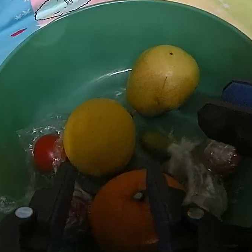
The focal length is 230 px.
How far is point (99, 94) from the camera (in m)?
0.213
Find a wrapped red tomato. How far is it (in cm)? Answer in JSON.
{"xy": [47, 153], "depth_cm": 17.1}
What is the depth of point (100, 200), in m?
0.128
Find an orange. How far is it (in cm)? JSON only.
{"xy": [130, 215], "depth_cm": 11.5}
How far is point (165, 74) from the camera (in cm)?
17.0
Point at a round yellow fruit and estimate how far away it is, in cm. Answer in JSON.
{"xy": [99, 142], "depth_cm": 15.1}
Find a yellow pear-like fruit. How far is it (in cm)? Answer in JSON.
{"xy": [162, 80], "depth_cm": 17.1}
